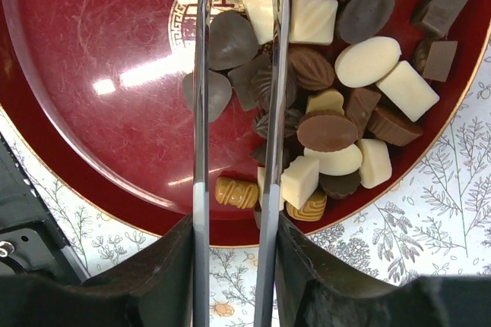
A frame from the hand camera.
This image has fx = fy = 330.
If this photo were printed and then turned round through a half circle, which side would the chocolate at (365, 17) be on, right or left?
left
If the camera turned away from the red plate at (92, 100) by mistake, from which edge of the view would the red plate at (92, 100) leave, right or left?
left
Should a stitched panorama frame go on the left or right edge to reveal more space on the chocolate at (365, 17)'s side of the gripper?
right
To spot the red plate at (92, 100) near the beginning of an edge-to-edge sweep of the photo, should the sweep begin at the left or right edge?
left
